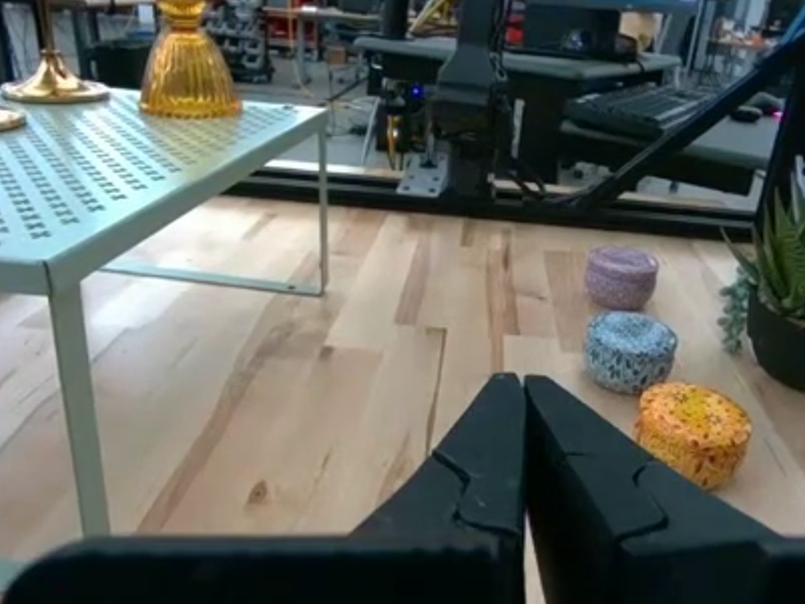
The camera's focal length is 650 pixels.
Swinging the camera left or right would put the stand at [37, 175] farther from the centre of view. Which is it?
right
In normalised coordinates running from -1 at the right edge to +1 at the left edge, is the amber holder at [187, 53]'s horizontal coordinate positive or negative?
positive
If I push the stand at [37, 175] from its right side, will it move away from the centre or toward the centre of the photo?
away from the centre
